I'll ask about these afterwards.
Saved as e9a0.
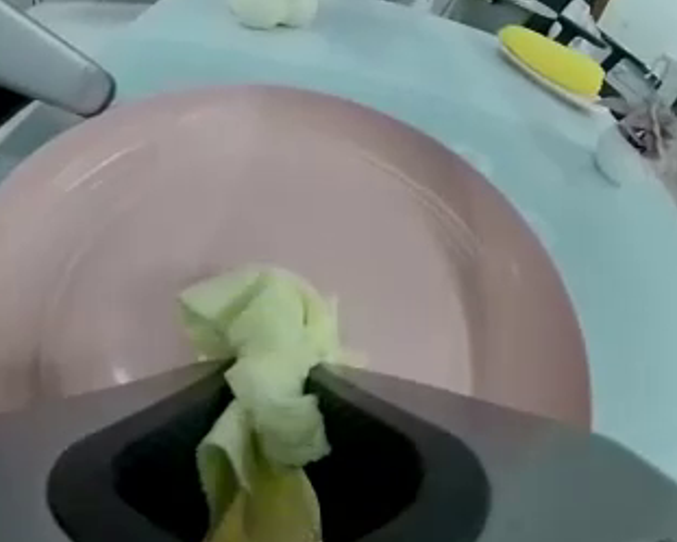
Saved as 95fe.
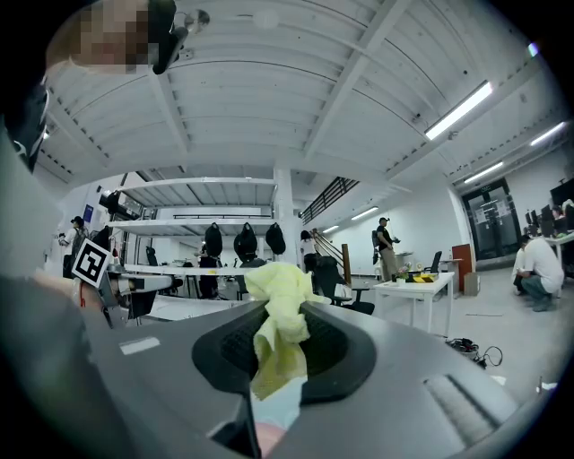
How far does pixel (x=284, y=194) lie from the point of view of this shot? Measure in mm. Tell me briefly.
Depth: 1715 mm.
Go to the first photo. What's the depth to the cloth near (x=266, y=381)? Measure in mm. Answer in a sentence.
The camera is 93 mm from the cloth near (x=266, y=381).
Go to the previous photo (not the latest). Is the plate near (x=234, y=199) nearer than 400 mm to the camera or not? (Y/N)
Y
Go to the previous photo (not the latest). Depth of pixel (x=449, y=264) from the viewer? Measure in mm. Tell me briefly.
Close to 169 mm.
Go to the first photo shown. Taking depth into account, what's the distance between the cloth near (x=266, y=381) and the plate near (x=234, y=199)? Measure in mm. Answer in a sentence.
The distance is about 95 mm.
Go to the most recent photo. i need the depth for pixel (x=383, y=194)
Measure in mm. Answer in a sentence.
Its depth is about 3576 mm.
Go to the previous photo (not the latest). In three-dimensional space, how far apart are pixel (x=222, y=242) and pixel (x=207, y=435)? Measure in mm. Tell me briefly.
~86 mm
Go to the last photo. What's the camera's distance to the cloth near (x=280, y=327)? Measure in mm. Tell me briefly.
Around 78 mm.
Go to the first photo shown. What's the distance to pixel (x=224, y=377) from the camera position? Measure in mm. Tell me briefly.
Estimated at 95 mm.
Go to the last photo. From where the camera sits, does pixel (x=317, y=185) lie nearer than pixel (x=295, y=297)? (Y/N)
N
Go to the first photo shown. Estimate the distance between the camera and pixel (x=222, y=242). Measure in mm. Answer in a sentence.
Its depth is about 144 mm.
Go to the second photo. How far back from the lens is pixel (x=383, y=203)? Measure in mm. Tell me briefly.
Estimated at 3817 mm.
